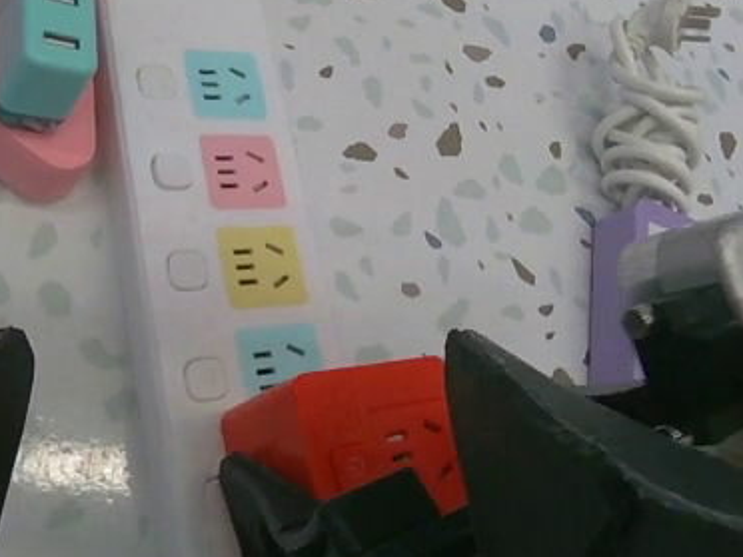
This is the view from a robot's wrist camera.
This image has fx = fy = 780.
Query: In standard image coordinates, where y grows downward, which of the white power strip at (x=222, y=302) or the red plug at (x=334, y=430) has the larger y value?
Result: The red plug
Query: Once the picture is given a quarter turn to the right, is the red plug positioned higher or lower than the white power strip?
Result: Lower
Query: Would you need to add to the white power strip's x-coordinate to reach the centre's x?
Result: Yes
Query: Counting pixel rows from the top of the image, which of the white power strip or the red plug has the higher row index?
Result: The red plug
